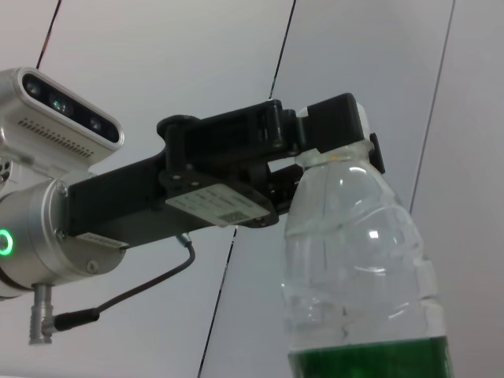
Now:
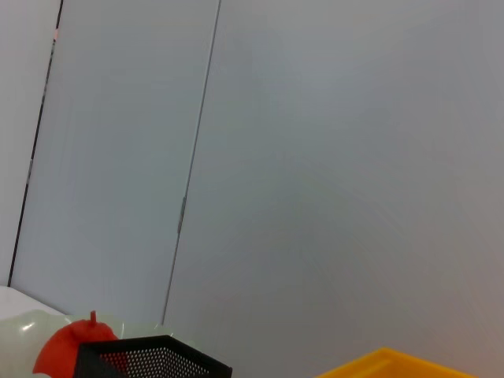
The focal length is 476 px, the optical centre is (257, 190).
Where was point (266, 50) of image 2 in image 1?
[488, 173]
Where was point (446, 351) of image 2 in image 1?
out of view
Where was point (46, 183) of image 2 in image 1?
[237, 291]
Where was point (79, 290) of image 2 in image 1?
out of view
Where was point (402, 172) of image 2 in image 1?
out of view
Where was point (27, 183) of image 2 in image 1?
[220, 288]
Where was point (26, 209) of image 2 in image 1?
[217, 313]
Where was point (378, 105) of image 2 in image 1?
out of view
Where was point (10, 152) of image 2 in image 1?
[209, 257]
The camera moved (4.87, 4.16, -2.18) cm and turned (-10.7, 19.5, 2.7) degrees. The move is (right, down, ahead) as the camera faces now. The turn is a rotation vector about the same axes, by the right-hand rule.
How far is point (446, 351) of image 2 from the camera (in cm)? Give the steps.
In image 1: out of view, so can't triangulate
Depth ≈ 41.6 cm
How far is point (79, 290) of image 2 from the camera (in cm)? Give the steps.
In image 1: out of view, so can't triangulate
Depth ≈ 73.6 cm
